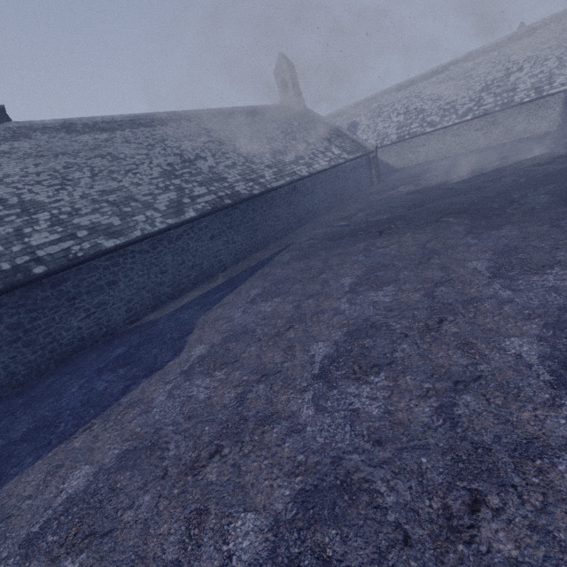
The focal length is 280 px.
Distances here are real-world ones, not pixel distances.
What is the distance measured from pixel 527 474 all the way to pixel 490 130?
33.6 metres

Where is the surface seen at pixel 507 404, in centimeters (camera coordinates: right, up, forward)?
(289, -156, 366)

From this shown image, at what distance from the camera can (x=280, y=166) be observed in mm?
17969

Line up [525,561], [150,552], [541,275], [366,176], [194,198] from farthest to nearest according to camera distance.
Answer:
[366,176]
[194,198]
[541,275]
[150,552]
[525,561]

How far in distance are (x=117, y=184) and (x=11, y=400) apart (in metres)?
8.83

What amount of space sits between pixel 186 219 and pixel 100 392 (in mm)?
7513

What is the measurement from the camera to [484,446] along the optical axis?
10.8 ft

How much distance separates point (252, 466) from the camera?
12.9 feet

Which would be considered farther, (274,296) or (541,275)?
(274,296)

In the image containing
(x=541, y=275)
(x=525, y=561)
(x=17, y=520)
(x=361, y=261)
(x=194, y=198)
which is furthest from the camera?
(x=194, y=198)

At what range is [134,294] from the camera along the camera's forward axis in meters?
10.8

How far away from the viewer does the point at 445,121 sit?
94.2 ft

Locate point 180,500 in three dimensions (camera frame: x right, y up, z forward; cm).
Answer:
(-138, -290, 380)

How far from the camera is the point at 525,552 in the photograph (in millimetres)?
2436

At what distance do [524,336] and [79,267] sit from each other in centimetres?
1193

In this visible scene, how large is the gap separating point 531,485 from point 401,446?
1.23 meters

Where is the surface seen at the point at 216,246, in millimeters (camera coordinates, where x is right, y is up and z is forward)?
(-3194, 1756, 13539)

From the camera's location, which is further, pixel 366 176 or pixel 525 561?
pixel 366 176

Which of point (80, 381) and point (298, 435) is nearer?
point (298, 435)

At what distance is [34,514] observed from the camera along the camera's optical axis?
4.28 meters

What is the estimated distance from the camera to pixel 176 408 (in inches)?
218

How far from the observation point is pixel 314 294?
8438 millimetres

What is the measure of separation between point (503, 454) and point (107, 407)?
7.13 metres
